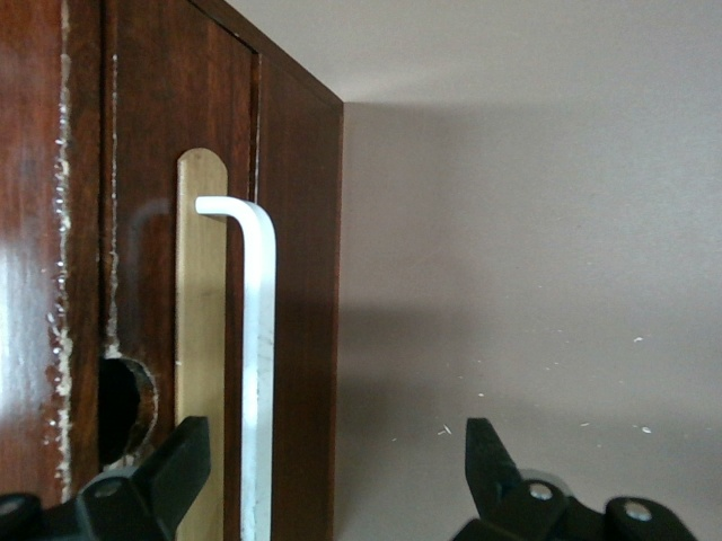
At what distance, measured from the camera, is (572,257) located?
0.899 feet

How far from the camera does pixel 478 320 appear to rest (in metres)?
0.30

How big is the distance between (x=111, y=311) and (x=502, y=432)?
24.8 cm

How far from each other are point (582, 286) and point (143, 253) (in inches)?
9.66

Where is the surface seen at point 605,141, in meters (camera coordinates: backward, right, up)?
(-0.266, 0.147, 0.082)

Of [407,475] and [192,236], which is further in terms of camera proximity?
[407,475]

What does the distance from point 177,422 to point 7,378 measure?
0.197 feet

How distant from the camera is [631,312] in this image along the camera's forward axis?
26.3 centimetres

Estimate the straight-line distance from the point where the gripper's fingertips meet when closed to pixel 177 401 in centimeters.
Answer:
6.8

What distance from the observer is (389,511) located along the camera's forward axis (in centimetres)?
32.3

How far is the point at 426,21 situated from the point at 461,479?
320mm

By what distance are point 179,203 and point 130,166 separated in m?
0.03

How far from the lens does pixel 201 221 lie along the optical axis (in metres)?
0.19

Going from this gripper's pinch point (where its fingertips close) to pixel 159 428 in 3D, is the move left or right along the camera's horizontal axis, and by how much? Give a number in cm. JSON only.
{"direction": "left", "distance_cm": 7.1}

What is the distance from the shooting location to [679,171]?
25.2 centimetres

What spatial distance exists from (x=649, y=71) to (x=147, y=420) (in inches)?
12.64

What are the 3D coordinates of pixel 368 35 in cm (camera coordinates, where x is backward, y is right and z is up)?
(-31.7, 0.3, 17.5)

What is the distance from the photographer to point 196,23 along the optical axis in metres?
0.18

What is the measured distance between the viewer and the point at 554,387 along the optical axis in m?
0.28

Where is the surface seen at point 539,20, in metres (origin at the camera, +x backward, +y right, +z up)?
(-0.277, 0.112, 0.163)

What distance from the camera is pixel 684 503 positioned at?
256mm

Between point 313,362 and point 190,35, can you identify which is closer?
point 190,35

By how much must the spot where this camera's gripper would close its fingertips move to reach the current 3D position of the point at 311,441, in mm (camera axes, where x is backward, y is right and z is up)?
(-134, -26, -51)

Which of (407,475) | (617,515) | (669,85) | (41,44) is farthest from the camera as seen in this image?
(407,475)

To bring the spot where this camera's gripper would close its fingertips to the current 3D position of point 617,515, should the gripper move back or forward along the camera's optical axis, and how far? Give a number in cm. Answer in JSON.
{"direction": "back", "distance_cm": 6.9}

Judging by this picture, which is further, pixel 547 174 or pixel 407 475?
pixel 407 475

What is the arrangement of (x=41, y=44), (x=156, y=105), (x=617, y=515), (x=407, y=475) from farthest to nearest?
(x=407, y=475) > (x=156, y=105) > (x=41, y=44) > (x=617, y=515)
